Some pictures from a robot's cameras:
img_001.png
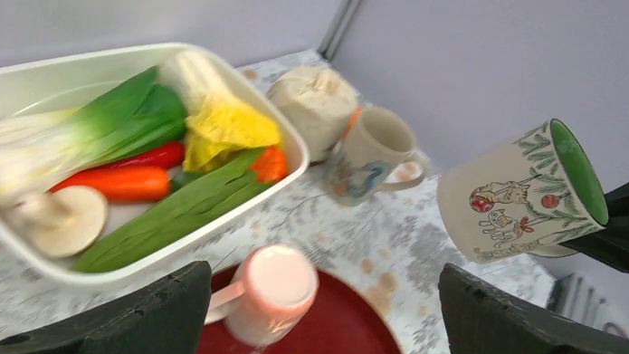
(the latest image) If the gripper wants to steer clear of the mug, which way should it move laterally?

left

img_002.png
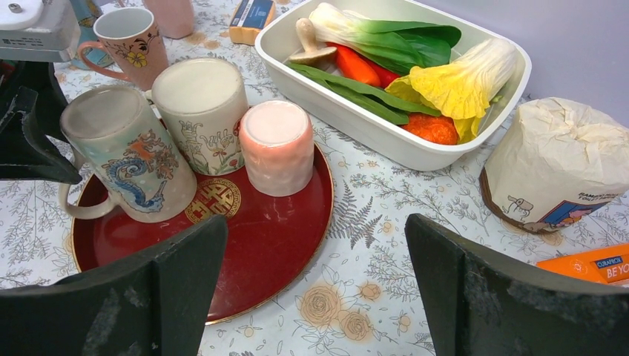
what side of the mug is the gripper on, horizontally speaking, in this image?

right

